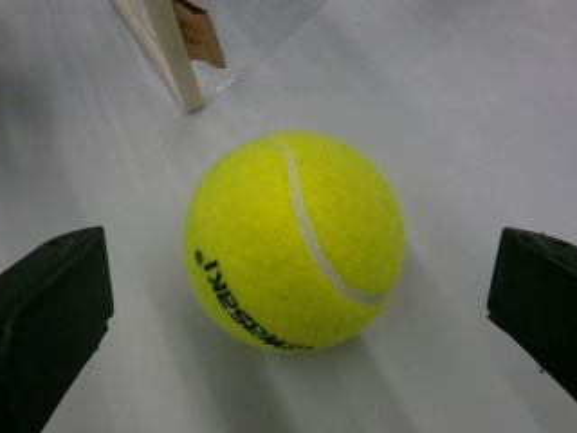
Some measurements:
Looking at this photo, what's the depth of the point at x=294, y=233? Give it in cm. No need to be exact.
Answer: 9 cm
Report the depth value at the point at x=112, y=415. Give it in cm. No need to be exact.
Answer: 13 cm
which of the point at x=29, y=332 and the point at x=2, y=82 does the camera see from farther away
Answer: The point at x=2, y=82
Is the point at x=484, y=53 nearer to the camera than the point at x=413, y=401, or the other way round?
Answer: The point at x=413, y=401
